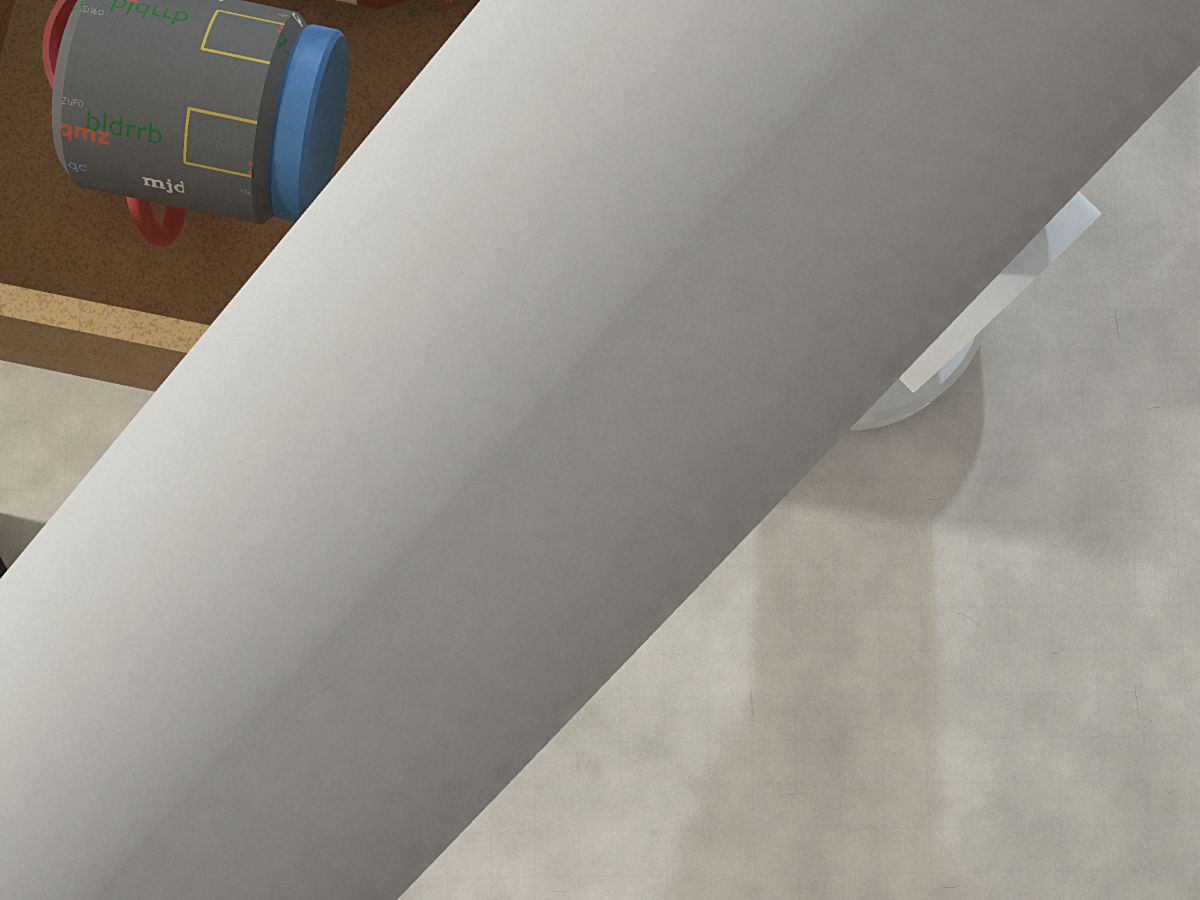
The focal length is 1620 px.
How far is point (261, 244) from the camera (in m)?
0.82
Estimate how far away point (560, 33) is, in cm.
19.5
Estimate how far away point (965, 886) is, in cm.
78.4
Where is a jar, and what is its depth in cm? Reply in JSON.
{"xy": [200, 105], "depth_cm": 62.9}
